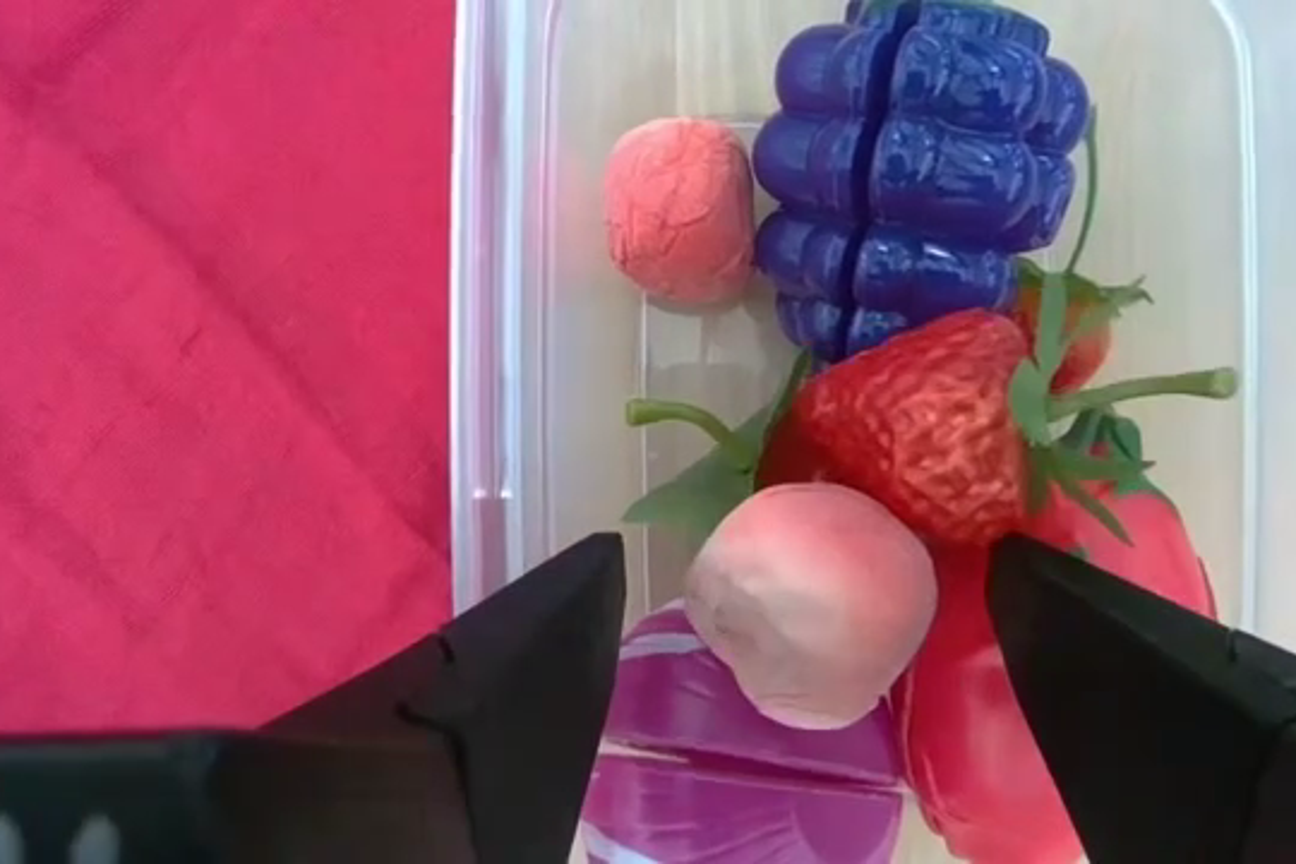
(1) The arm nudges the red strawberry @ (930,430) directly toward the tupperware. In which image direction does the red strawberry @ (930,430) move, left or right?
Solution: left
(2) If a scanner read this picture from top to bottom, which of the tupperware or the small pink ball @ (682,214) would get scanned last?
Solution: the tupperware
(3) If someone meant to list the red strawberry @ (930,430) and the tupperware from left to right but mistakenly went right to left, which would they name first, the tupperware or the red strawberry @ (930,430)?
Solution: the red strawberry
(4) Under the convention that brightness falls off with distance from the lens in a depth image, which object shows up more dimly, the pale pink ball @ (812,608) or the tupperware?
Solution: the tupperware
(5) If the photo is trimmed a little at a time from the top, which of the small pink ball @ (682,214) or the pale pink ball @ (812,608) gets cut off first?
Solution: the small pink ball
